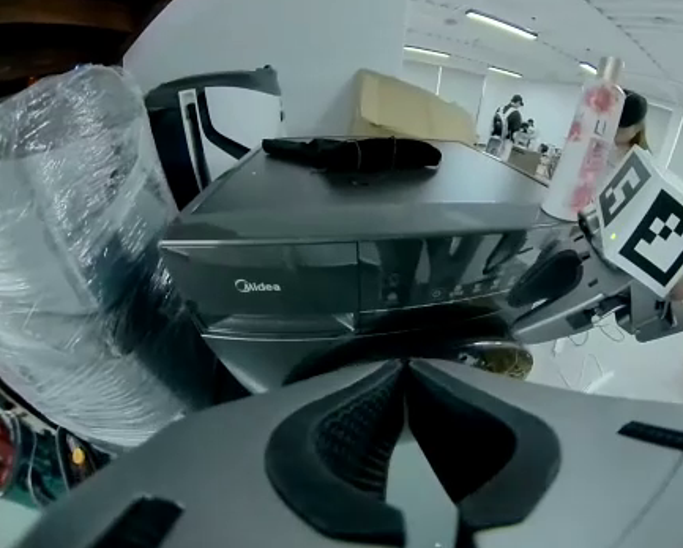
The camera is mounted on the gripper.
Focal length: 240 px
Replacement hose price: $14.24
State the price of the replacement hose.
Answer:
$14.24
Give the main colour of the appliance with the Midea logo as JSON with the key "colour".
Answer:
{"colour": "dark grey"}
Depth-wise, how much farther is the spot @ (x=349, y=357) than the point at (x=584, y=243), in millimetres? Return JSON.
Answer:
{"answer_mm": 167}
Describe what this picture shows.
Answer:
A gripper with black-edged fingers is in front of a dark Midea appliance, with a plastic-wrapped object on the left, a pink and white bottle on the right and people in the background.
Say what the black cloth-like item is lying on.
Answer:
On top of the Midea appliance
How far away from the viewer does the point at (x=308, y=63) sit, in millimetres? Return JSON.
Answer:
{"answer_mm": 1051}
How much distance lies between the point at (x=259, y=46) and the spot @ (x=349, y=357), point to point, in millimetres? Return JSON.
Answer:
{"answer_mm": 1535}
Tell me the distance from the viewpoint to the point at (x=188, y=294). I need it in millimetres. Return JSON.
Answer:
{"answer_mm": 252}
